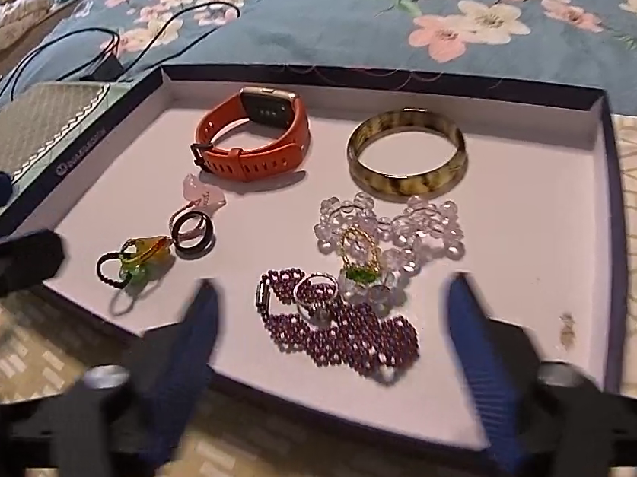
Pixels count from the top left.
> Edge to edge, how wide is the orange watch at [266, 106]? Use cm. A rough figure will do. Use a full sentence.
The physical width of the orange watch at [266, 106] comes out to 7 cm.
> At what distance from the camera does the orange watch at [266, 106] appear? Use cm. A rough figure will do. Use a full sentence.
From where the picture was taken, the orange watch at [266, 106] is about 28 cm away.
